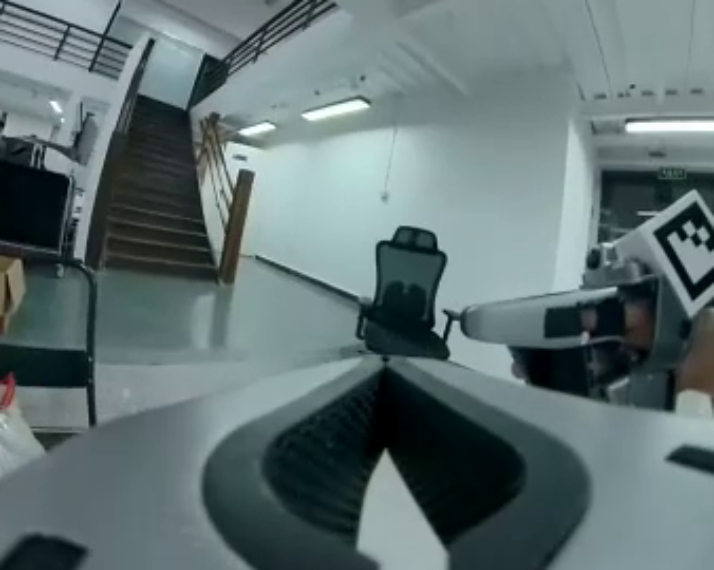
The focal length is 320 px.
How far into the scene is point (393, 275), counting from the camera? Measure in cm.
223 centimeters.
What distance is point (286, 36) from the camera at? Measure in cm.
322 centimeters.
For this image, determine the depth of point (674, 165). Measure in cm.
258 centimeters.
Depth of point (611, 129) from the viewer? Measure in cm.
285 centimeters.
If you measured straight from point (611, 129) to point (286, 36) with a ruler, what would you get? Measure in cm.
432 centimeters.
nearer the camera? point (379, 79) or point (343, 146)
Point (379, 79).
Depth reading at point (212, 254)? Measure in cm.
367 centimeters.
